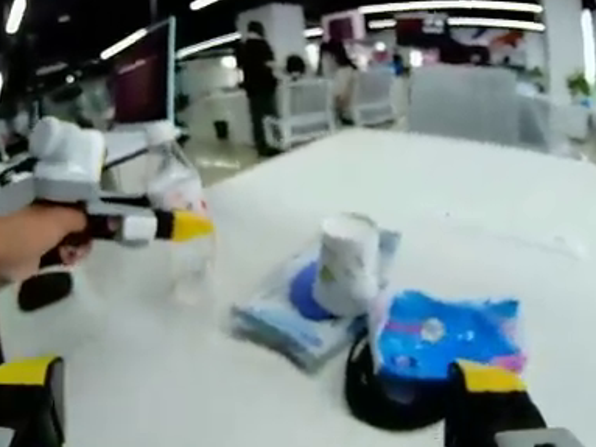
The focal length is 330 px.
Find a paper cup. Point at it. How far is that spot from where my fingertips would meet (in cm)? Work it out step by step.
Where the fingertips would meet: pixel (277, 353), depth ≈ 12.8 cm
Paper cup: pixel (344, 287), depth ≈ 29.1 cm
Forward = object depth − fingertip depth = 29.1 − 12.8 = 16.3 cm
Right of the fingertips ≈ 7.6 cm
Down from the fingertips ≈ 0.8 cm
Distance = √(forward² + right² + down²) = √(16.3² + 7.6² + 0.8²) = 18.0 cm
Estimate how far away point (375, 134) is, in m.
1.03
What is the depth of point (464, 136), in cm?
102.3
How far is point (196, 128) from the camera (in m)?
5.14
